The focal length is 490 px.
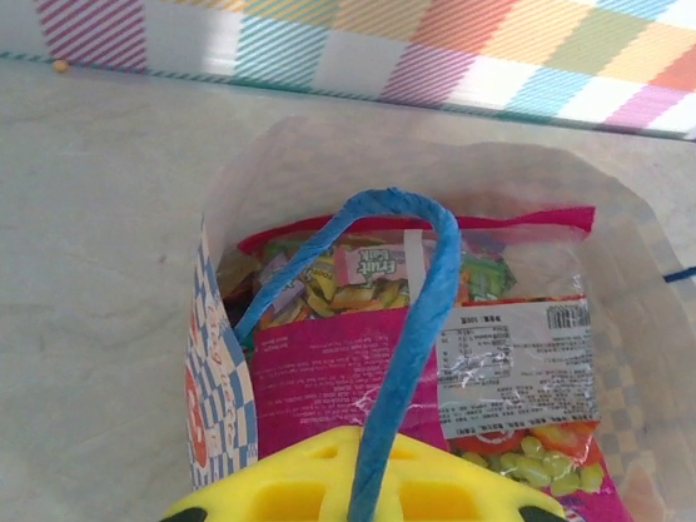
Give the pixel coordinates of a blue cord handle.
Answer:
(423, 322)

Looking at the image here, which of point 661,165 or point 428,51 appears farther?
point 661,165

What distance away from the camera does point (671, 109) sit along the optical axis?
0.705m

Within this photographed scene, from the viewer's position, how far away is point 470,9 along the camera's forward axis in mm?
495

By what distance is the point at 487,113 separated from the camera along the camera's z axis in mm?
659

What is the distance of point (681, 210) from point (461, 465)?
791 mm

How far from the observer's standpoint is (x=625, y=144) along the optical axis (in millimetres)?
714

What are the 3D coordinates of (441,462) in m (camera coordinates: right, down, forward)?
(0.014, 0.030, 0.073)

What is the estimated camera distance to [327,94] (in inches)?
23.03

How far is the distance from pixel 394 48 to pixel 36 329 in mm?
435

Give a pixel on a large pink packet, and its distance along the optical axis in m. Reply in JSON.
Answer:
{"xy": [327, 373], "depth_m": 0.231}

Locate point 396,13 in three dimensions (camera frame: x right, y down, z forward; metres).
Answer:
(0.048, -0.247, 0.489)

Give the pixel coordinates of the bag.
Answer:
[220,379]

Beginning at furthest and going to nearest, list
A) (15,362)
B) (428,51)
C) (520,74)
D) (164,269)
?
(520,74)
(428,51)
(164,269)
(15,362)

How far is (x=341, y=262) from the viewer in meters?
0.251

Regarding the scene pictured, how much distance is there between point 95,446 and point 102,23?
373 millimetres

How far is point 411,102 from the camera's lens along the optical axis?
2.026ft

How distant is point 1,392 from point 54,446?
0.184 feet

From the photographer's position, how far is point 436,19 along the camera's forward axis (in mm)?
502
